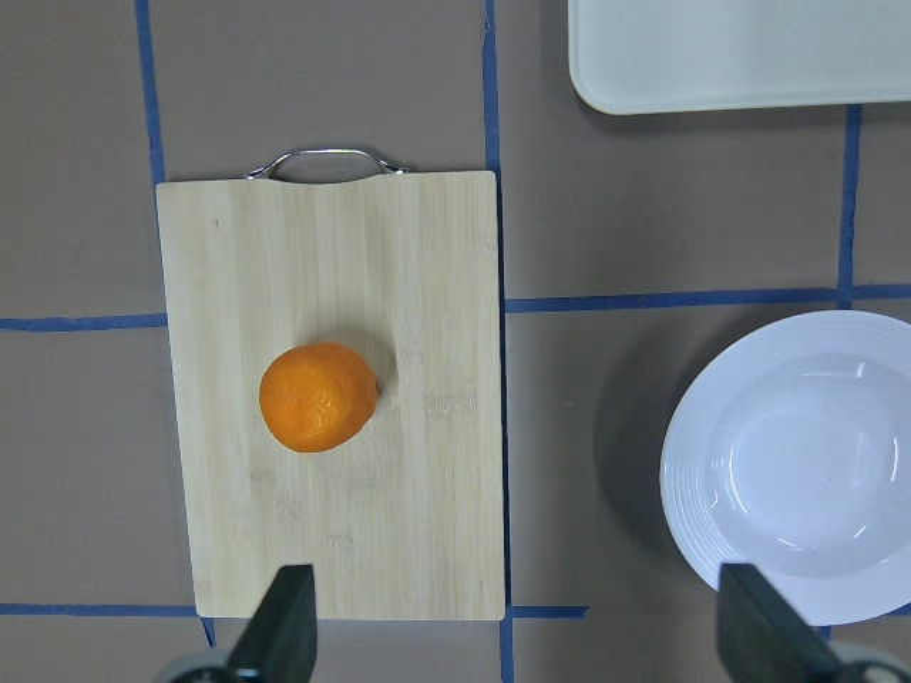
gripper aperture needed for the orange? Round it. roughly 0.08 metres
